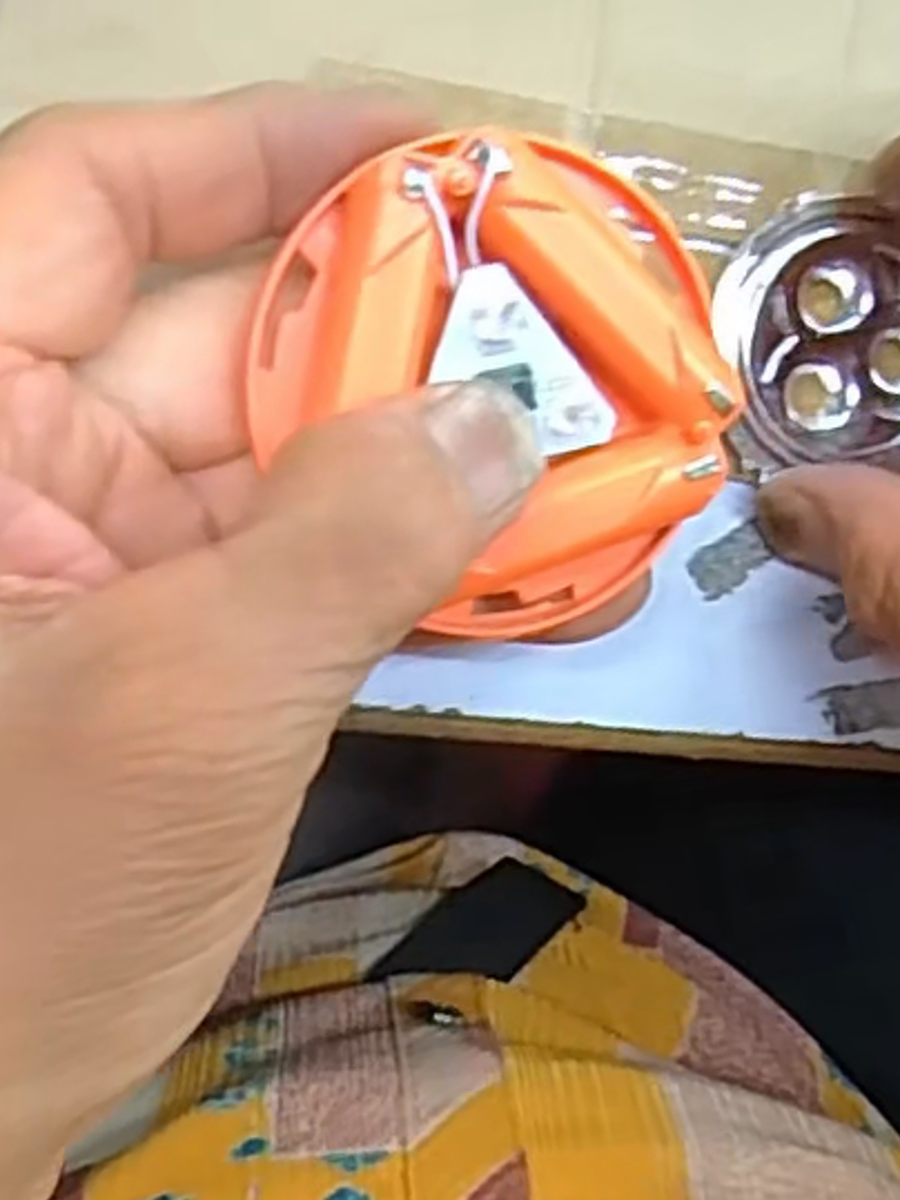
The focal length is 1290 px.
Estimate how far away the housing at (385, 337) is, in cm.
16.9
